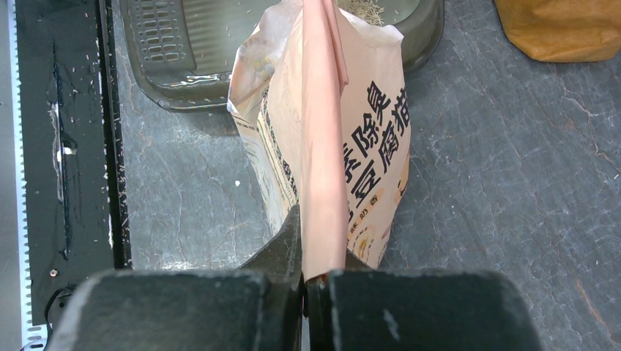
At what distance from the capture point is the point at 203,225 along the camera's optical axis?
402 millimetres

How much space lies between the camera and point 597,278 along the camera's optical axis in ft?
1.199

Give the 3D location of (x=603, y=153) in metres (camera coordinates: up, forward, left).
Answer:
(0.027, 0.377, -0.354)

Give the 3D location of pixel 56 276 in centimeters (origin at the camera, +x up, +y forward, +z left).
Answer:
(-12.9, 40.4, 32.6)

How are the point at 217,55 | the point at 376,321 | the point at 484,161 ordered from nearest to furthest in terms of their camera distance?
1. the point at 376,321
2. the point at 217,55
3. the point at 484,161

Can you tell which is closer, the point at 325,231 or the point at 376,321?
the point at 376,321

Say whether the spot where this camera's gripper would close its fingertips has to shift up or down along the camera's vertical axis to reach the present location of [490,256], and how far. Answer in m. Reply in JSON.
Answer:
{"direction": "down", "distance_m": 0.078}

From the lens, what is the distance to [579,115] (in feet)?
1.255

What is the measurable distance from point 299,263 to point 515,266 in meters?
0.390

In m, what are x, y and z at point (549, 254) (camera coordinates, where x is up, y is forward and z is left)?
(-0.093, 0.371, -0.285)

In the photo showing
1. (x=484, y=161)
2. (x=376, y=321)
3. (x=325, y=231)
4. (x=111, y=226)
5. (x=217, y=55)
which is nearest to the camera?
(x=376, y=321)

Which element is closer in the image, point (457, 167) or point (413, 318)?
point (413, 318)

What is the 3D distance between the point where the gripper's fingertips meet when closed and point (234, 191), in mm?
271

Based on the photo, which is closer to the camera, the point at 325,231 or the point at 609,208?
the point at 325,231

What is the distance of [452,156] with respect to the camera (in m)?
0.389

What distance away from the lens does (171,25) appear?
0.350 metres

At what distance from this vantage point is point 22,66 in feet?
1.429

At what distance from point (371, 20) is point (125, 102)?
1.130 ft

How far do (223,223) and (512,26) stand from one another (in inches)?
16.87

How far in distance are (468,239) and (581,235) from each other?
132mm

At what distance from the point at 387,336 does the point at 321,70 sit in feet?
0.261

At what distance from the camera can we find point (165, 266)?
1.316 ft

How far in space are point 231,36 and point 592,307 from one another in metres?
0.522

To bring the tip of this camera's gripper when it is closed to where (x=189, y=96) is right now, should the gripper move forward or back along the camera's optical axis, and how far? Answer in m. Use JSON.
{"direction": "forward", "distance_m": 0.192}

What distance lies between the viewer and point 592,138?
379mm

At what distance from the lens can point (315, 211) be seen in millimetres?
85

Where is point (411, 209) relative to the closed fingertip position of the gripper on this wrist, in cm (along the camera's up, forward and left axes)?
(-2.3, 23.7, -12.7)
